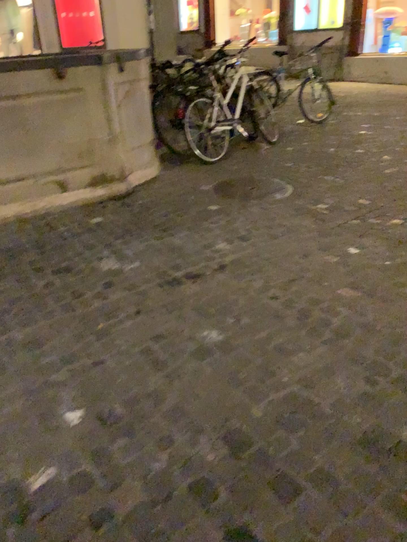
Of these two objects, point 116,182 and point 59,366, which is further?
point 116,182

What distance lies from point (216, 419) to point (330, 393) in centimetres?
46

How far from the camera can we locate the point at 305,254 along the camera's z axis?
288 centimetres

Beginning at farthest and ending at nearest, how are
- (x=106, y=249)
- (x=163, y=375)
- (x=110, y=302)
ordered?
(x=106, y=249) > (x=110, y=302) > (x=163, y=375)

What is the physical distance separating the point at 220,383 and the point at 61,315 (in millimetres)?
976

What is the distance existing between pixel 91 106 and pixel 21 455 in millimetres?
2800

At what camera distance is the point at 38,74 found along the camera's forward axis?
10.7 ft

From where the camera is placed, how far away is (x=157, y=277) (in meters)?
2.65

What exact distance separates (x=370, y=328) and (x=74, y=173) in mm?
2605

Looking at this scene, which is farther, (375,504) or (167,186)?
(167,186)

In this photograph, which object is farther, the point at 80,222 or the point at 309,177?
the point at 309,177

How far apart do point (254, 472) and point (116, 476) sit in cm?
44

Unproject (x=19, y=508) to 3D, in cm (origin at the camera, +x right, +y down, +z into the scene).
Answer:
(-55, 73, 136)

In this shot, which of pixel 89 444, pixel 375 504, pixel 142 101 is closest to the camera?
pixel 375 504

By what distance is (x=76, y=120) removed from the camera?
3527 mm

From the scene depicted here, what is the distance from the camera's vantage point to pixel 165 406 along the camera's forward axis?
171 cm

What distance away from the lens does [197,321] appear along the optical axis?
2229mm

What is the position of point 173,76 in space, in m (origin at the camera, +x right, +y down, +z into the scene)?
(-0.31, -2.04, 4.85)

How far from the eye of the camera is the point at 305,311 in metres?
2.27

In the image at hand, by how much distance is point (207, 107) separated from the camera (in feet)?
16.1

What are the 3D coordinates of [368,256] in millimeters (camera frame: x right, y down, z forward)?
(1039, -56, 2811)

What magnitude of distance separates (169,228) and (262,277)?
945 mm

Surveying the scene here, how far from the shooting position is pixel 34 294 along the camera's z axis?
2.52 meters
